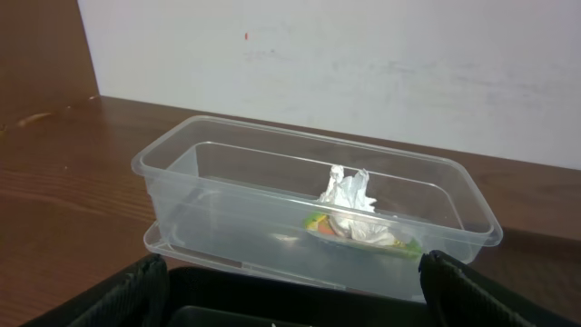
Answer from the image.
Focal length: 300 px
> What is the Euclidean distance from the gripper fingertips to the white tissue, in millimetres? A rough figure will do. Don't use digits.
two hundred forty-two millimetres
